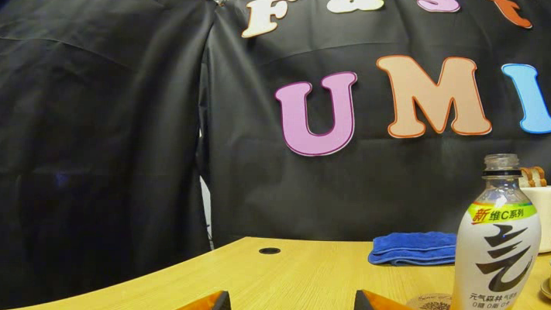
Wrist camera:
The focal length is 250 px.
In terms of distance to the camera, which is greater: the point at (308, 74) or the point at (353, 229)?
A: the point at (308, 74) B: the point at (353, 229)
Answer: A: the point at (308, 74)
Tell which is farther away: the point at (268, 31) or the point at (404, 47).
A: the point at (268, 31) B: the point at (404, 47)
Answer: A: the point at (268, 31)
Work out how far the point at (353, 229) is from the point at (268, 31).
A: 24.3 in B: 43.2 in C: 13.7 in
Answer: B: 43.2 in
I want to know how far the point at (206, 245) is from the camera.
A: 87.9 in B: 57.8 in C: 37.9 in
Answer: C: 37.9 in
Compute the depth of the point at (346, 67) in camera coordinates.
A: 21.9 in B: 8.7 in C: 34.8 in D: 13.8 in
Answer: C: 34.8 in
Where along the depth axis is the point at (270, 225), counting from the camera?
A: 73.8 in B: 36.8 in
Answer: B: 36.8 in
